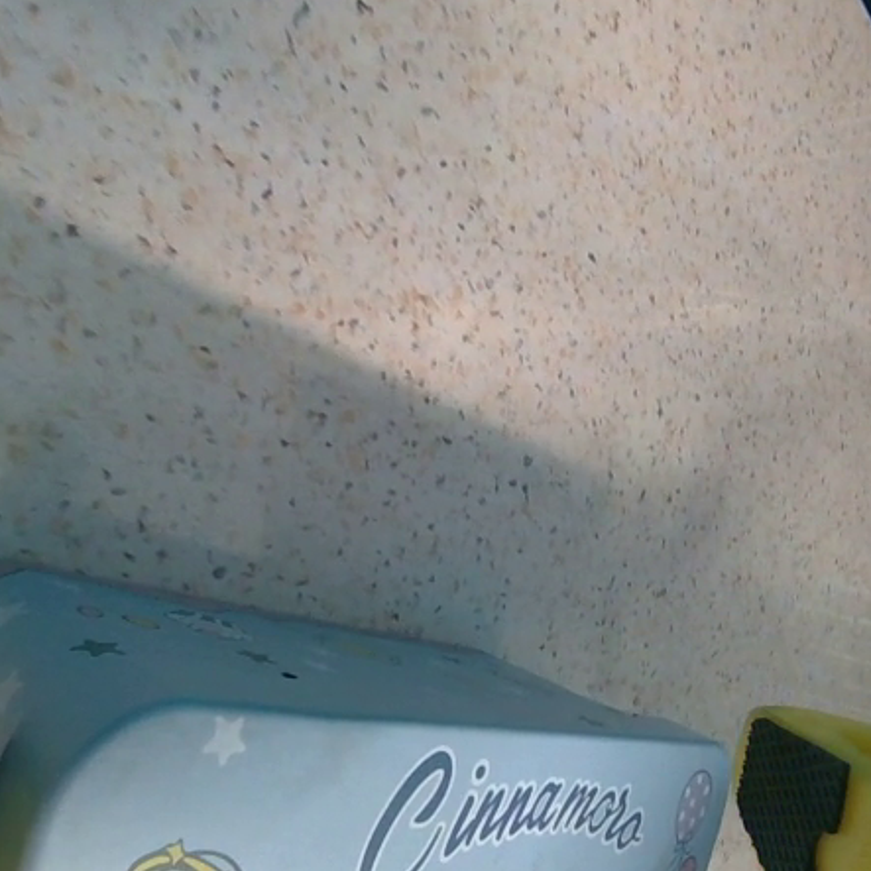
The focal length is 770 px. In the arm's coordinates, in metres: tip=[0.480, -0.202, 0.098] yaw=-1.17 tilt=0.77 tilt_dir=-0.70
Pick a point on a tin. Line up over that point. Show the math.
Tin: pixel (301, 775)
Where the gripper would land: (295, 708)
Error right in the image ≈ -0.001 m
Error up in the image ≈ -0.008 m
Image right, in the arm's axes = (cos(yaw), sin(yaw)) = (cos(-1.17), sin(-1.17)) = (0.390, -0.921)
Image up, in the arm's axes = (-sin(yaw), cos(yaw)) = (0.921, 0.390)
Move = error right · image right + error up · image up = -0.001 · (0.390, -0.921) + (-0.008) · (0.921, 0.390) = (-0.008, -0.002) m
Goal = tip + move = (0.480, -0.202) + (-0.008, -0.002) = (0.472, -0.204) m
Length of the move = √((-0.008)² + (-0.002)²) = 0.008 m
Lined up already (within 0.02 m)? 0.008 < 0.02, so yes
